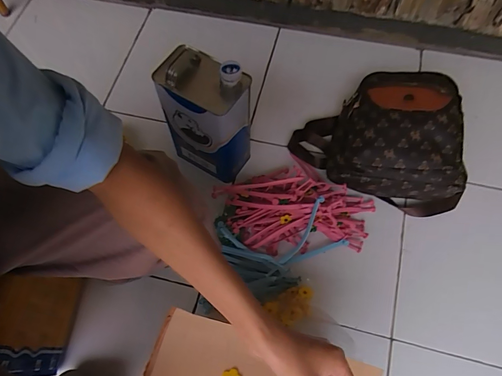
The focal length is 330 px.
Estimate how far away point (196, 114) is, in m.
0.638
